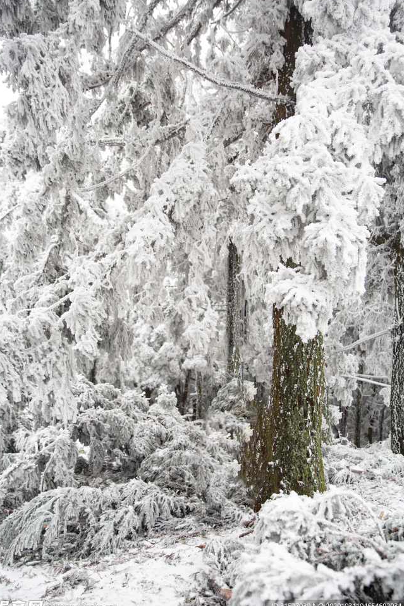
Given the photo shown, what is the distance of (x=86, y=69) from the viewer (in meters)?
6.69

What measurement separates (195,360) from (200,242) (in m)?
4.50

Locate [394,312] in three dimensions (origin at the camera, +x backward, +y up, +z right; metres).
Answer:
(-7.48, -0.19, 4.20)

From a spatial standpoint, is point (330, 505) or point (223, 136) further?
point (223, 136)

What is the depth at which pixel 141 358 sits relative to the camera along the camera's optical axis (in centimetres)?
1495

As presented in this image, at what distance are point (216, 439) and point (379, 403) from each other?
48.2 feet

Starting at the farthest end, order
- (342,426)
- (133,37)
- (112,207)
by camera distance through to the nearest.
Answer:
(342,426) > (112,207) > (133,37)

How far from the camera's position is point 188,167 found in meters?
4.81

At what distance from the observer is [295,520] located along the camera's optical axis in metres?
2.47

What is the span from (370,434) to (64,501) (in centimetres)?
2191

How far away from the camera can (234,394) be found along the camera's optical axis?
8001mm

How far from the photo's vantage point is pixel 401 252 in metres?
6.95

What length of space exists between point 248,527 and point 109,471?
11.6ft

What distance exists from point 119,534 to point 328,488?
2.77m

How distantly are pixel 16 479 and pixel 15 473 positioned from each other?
0.11 m

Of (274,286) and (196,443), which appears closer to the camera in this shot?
(274,286)

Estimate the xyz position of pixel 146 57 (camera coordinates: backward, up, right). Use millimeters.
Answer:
(-5456, 4011, -901)

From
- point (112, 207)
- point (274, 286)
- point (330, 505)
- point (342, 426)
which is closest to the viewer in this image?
point (330, 505)

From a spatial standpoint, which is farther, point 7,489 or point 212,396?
point 212,396

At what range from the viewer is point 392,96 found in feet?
11.3

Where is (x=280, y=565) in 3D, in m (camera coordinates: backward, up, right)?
(-1.86, -1.40, 0.42)

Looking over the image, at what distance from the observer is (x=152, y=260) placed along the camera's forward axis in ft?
14.2

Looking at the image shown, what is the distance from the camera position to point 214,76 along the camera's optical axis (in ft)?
14.6
